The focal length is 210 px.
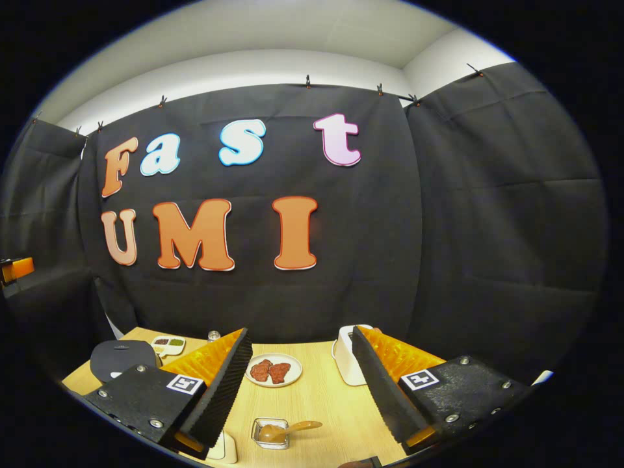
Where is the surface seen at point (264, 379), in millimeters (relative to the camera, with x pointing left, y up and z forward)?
(142, -528, 493)

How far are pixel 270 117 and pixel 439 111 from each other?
2.533 feet

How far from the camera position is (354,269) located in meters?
0.832

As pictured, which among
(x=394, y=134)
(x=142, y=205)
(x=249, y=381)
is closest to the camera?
(x=249, y=381)

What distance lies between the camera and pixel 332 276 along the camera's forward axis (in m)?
0.819

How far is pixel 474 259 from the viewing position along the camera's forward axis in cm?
56.3

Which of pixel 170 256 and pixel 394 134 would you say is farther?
pixel 394 134

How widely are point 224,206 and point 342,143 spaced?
56.4 centimetres

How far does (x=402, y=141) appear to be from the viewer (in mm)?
839

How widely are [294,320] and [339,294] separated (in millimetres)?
232

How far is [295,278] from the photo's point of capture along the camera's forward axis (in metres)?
0.800

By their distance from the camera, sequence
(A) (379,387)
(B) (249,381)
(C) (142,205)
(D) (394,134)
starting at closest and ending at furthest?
(A) (379,387) → (B) (249,381) → (C) (142,205) → (D) (394,134)

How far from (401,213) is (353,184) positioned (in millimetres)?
254

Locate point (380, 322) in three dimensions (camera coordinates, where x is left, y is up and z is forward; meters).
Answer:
(-0.333, -0.472, 0.866)

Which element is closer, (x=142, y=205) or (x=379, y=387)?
(x=379, y=387)

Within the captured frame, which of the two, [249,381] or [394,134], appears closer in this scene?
[249,381]

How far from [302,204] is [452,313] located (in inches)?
30.27

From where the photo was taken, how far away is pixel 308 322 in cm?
82.2

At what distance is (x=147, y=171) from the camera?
66.8 cm

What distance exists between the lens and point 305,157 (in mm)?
776

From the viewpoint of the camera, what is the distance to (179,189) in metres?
0.702

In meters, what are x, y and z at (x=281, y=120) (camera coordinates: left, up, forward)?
(0.120, 0.545, 0.749)

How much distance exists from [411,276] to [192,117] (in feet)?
4.270
